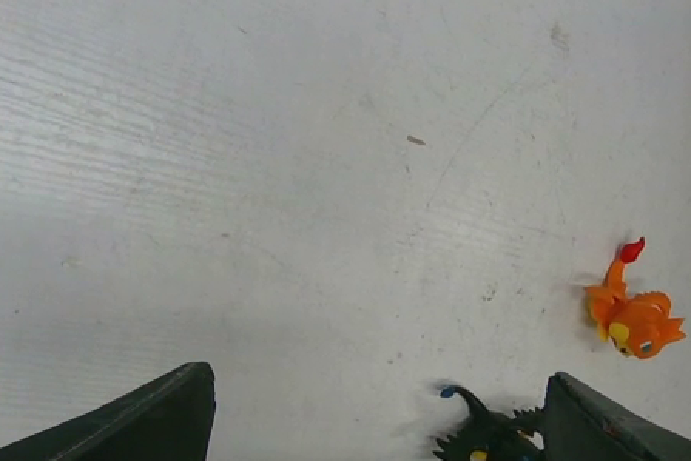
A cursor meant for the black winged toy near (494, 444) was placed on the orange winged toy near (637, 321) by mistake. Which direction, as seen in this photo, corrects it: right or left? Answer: Left
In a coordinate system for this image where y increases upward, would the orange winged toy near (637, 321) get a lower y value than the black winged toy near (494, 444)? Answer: No
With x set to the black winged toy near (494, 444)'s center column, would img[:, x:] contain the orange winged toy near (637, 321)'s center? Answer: Yes
